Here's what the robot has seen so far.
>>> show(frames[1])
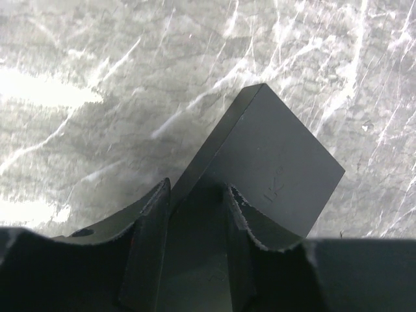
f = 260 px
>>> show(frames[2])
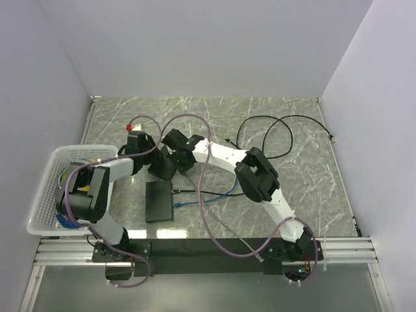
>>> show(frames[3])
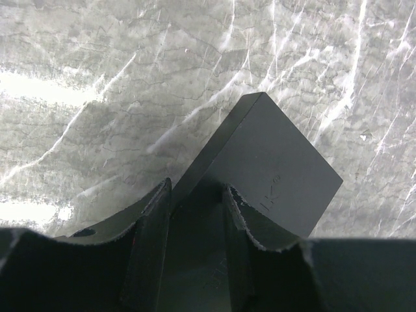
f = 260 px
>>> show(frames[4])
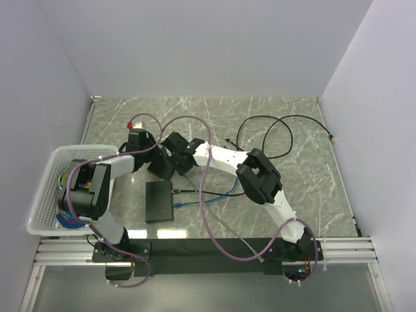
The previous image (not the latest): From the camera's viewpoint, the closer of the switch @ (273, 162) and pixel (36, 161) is pixel (36, 161).
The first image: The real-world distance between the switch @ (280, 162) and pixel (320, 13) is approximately 12.6 centimetres.
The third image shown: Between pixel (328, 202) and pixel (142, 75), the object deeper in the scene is pixel (328, 202).
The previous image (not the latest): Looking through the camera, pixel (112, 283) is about 6.0 centimetres away.
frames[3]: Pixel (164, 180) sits 14.5 centimetres from the camera.
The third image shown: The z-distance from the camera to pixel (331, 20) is 20.0 centimetres.
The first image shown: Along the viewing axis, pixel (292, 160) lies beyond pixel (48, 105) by 3.6 centimetres.
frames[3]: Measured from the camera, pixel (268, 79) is 18.4 centimetres away.
